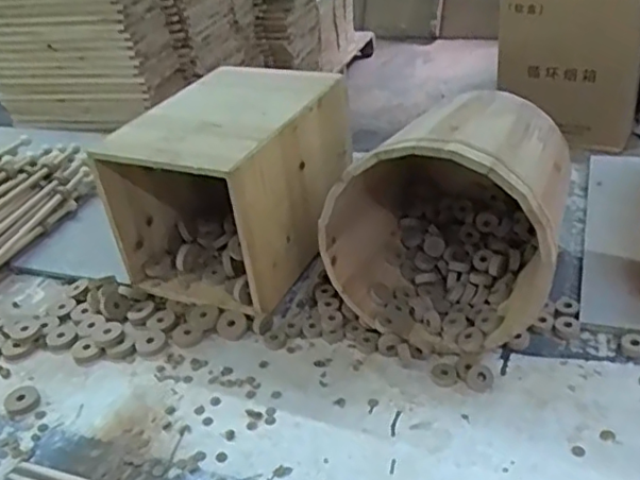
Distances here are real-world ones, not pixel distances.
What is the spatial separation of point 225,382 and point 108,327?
0.173m

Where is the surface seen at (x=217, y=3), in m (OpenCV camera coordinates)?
(-0.235, -0.542, 1.456)

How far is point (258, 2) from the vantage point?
1.679m

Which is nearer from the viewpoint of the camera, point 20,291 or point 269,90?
point 269,90

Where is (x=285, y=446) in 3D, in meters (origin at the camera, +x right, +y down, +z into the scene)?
(-0.032, 0.194, 0.596)

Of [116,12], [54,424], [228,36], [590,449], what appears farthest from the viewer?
[228,36]

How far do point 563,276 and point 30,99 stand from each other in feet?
3.653

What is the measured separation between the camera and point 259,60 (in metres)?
1.738

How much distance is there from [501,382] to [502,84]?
5.642 ft

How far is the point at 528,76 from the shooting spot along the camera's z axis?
6.800 ft

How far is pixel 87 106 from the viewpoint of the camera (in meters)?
1.439

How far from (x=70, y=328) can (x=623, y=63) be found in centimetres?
181.2

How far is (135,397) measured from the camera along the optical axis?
0.669 metres

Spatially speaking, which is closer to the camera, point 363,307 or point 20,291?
point 363,307

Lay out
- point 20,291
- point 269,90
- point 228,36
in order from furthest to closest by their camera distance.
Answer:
point 228,36
point 20,291
point 269,90

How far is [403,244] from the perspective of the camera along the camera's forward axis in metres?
0.767

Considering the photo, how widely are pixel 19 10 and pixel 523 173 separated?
975 millimetres

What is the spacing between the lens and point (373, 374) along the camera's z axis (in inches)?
26.03

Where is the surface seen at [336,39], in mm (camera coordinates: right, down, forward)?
(67, -810, 2570)

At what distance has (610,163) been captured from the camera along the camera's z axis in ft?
2.984

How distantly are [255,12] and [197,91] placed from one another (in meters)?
0.992

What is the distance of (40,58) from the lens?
128.3 centimetres

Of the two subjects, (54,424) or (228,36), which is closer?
(54,424)
